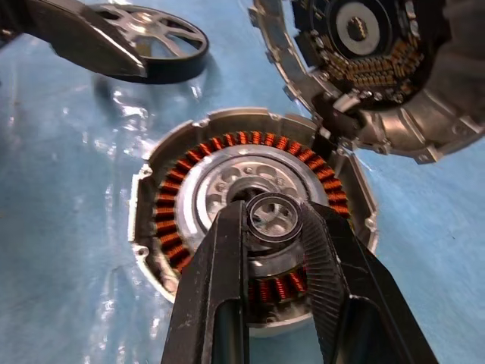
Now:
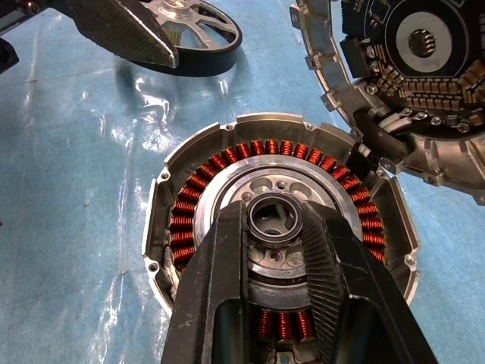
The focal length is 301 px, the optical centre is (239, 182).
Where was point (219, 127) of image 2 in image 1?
[192, 124]
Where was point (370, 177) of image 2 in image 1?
[332, 156]
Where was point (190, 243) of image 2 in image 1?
[173, 229]
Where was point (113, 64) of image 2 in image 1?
[90, 80]
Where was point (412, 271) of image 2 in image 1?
[372, 232]
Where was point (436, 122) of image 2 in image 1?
[378, 97]
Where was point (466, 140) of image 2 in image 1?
[401, 108]
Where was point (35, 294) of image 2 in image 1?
[34, 297]
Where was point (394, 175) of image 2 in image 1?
[352, 152]
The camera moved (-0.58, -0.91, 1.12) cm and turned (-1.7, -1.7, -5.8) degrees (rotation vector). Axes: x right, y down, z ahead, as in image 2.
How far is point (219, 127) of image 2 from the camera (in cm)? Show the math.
In image 1: (192, 124)
Lens distortion: small
Without the rotation = (192, 124) rotated by (1.7, 1.7, 5.8) degrees = (207, 111)
Shift in y = 111 − 127 = -16 px
Pixels from centre = 111 − 182 = -71 px
Depth = (focal length × move down − pixels from centre × move ahead) / shift = (301 × (-0.91) − (-71) × 1.12) / (-16) = (-273.91 − (-79.52)) / (-16) = -194.39 / (-16) = 12.1 cm
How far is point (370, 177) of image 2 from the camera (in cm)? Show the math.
In image 1: (332, 156)
Lens distortion: small
Without the rotation = (332, 156) rotated by (1.7, 1.7, 5.8) degrees = (345, 157)
Shift in x = 345 − 370 = -25 px
Pixels from centre = 345 − 239 = 106 px
Depth = (focal length × move right − pixels from centre × move ahead) / shift = (301 × (-0.58) − 106 × 1.12) / (-25) = (-174.58 − 118.72) / (-25) = -293.3 / (-25) = 11.7 cm
